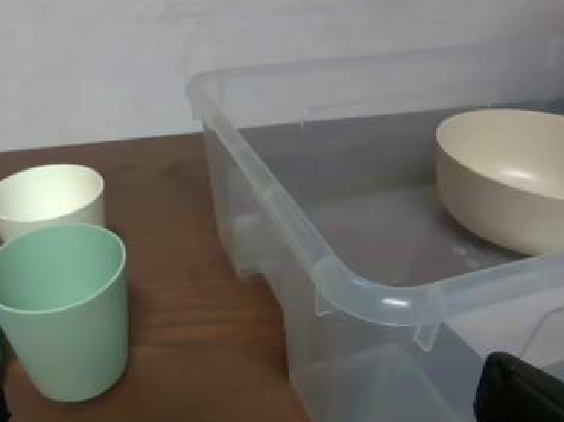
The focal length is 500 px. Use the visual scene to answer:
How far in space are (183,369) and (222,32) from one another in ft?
1.29

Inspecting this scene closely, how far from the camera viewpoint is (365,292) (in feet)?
0.55

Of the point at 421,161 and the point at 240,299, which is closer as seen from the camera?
the point at 240,299

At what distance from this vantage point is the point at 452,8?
60.7cm

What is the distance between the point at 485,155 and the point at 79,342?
0.39m

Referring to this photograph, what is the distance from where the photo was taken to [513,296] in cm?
18.1

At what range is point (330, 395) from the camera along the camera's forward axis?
0.755 feet

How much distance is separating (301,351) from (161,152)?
1.215ft

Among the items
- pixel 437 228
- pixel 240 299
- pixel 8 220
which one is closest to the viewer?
pixel 8 220

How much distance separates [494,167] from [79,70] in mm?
444

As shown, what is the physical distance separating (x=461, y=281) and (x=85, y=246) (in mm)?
214

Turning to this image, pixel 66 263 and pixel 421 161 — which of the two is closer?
pixel 66 263

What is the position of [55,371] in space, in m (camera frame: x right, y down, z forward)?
(-0.123, 0.088, 0.257)

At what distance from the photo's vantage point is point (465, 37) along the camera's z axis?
632mm

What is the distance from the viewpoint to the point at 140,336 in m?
0.33

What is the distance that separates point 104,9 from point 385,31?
326 millimetres

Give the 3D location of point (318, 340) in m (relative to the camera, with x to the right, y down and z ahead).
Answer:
(0.016, 0.059, 0.228)

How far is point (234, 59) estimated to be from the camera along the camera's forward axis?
57.4 cm

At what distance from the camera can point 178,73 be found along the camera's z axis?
56.6cm

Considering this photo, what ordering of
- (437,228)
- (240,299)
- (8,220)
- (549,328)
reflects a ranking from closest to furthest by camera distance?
(549,328)
(8,220)
(240,299)
(437,228)

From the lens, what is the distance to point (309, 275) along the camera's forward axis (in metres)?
0.18

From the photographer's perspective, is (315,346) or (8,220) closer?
(315,346)

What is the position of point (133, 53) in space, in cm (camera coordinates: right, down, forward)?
(-16.9, -17.8, 54.2)
